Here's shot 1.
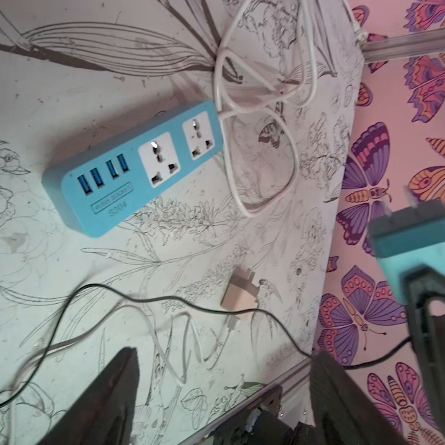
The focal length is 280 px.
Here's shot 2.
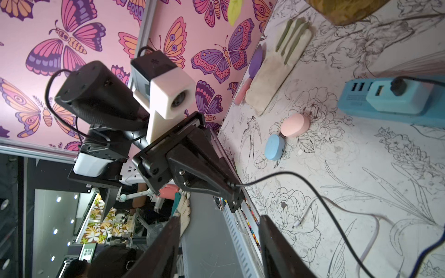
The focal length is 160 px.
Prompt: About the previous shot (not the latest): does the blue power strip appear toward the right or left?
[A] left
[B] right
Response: A

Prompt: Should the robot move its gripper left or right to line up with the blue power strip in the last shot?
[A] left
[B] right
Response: B

